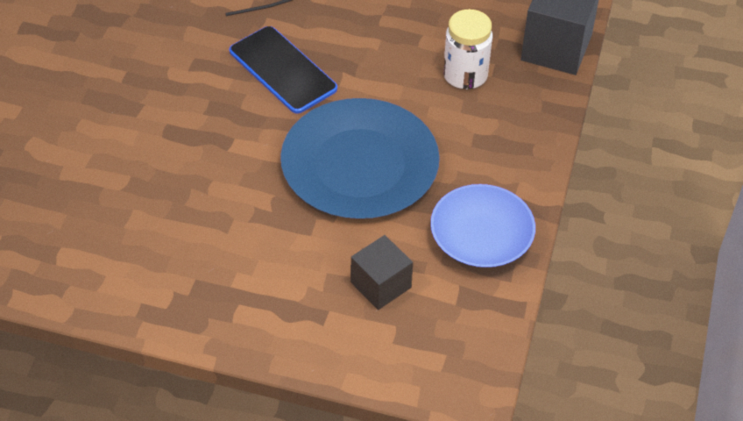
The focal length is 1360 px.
Operator: Please estimate how far the jar seen at 468,49 lies from the surface at 561,230. Measure in m. Tell me briefly.
Robot: About 1.0 m, straight-line.
Operator: Tell me the distance from the viewpoint to the bowl seen at 483,225. Measure in m. Tell me briefly.
Robot: The camera is 1.7 m from the bowl seen at 483,225.
Operator: Depth comparison between the surface at 609,56 and the jar seen at 468,49: which is farther? Tell me briefly.
Robot: The surface at 609,56 is farther.
Operator: Looking at this photo, what's the depth of the block seen at 381,272? Measure in m. Tell me briefly.
Robot: Close to 1.6 m.
